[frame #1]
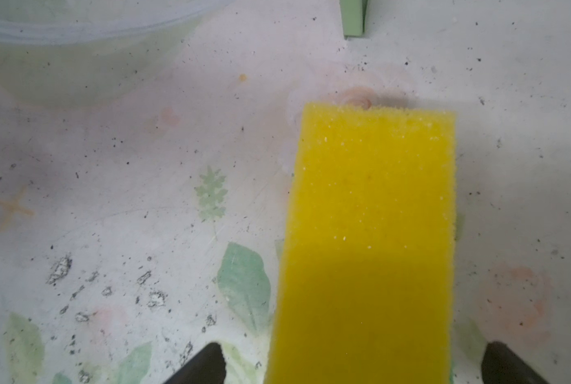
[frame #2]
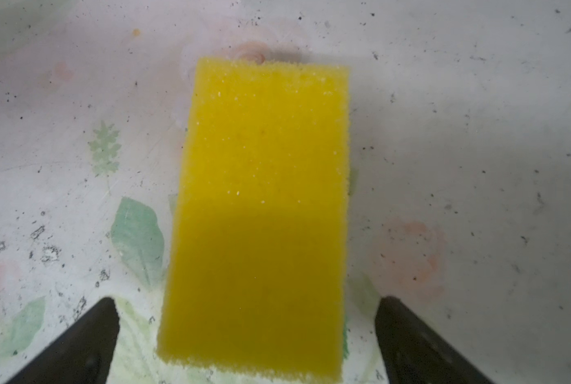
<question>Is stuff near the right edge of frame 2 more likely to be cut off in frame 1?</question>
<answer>yes</answer>
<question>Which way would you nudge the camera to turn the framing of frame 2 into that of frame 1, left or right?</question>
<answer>left</answer>
